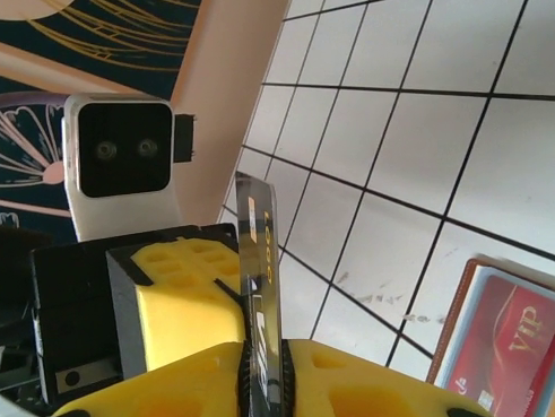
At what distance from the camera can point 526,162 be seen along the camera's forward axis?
0.31 m

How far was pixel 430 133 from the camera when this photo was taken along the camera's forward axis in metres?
0.39

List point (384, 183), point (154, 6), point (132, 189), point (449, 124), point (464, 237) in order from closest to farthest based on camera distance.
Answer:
1. point (132, 189)
2. point (464, 237)
3. point (449, 124)
4. point (384, 183)
5. point (154, 6)

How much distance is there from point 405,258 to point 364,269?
0.157ft

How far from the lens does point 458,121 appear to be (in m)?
0.36

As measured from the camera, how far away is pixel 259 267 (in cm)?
9.1

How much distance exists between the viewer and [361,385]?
7.2 cm

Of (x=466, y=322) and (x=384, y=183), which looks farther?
(x=384, y=183)

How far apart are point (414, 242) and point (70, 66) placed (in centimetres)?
53.6

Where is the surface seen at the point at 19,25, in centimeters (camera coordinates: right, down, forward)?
(-35.3, -25.1, 58.5)

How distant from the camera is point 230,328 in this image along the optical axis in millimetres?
114

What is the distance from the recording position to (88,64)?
2.086ft

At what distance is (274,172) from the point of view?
59.9cm

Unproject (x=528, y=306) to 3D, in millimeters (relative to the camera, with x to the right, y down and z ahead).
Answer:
(151, 59, 276)

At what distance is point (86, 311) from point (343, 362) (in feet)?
0.45

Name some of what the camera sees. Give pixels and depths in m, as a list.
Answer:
- red card [506, 347]: 0.282 m
- wallet [457, 319]: 0.320 m

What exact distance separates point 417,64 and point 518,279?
22.1cm

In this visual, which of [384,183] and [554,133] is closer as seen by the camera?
[554,133]
